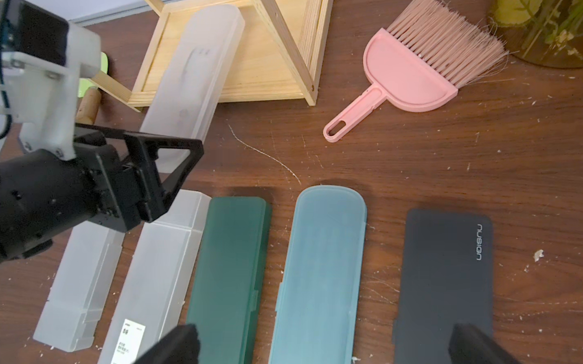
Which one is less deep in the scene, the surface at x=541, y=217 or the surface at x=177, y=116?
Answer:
surface at x=541, y=217
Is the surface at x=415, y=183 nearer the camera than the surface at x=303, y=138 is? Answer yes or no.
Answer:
Yes.
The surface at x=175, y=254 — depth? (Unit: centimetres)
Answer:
33.2
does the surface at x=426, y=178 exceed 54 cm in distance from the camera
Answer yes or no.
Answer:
No.
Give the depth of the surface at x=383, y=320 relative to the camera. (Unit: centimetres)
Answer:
24.3
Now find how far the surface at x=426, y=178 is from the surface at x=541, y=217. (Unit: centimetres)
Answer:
9.7
